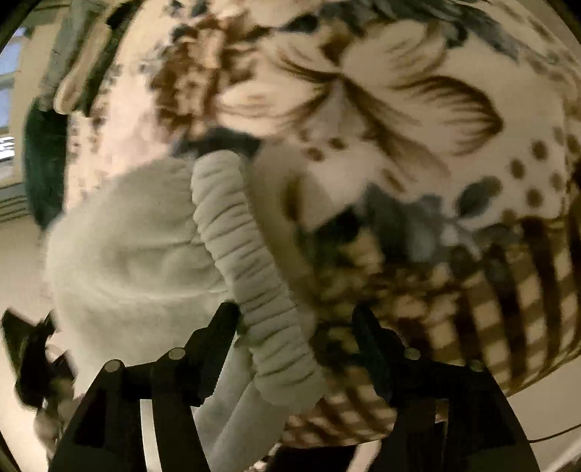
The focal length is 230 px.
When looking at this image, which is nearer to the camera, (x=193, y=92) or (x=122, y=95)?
(x=193, y=92)

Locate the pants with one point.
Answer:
(135, 262)

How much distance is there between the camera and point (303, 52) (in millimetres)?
115

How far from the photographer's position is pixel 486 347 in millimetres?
87

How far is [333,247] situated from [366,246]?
1.8 cm

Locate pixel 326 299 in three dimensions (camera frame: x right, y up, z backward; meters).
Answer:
(0.021, -0.037, -0.134)

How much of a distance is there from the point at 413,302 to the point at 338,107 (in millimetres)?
113

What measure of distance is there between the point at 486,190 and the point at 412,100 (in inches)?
2.29

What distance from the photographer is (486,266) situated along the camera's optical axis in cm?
8.7

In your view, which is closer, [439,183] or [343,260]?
[439,183]

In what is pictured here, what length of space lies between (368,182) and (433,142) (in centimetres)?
4.1

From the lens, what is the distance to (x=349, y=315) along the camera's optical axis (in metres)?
0.128

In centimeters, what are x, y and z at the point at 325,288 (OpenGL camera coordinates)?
(2.0, -3.0, -13.4)

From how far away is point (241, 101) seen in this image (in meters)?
0.142

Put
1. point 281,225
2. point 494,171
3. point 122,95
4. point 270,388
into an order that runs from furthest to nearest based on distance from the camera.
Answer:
point 122,95, point 281,225, point 270,388, point 494,171

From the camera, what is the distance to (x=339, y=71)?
0.357 feet

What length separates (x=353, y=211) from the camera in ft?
0.393

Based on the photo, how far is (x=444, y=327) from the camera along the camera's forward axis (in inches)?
3.95
